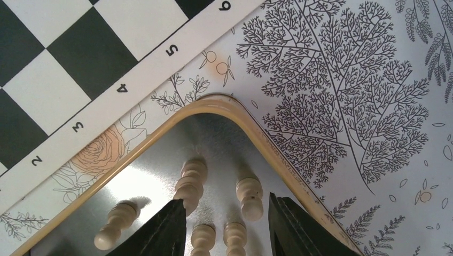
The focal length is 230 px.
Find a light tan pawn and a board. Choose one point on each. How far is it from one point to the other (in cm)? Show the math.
Light tan pawn: pixel (203, 233), depth: about 14.5 cm
Board: pixel (92, 52), depth: about 12.8 cm
Difference across the image: about 12.6 cm
Depth difference = 14.5 - 12.8 = 1.7 cm
Distance = sqrt(difference across the image^2 + depth difference^2) = sqrt(12.6^2 + 1.7^2) = 12.7 cm
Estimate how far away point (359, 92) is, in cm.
13.4
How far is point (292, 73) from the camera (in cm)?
13.2
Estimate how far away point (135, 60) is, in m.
0.129
